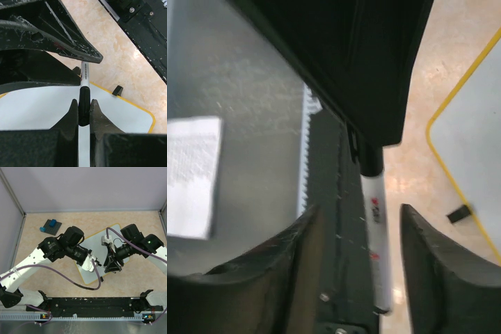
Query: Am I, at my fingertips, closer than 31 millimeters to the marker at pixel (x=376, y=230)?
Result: Yes.
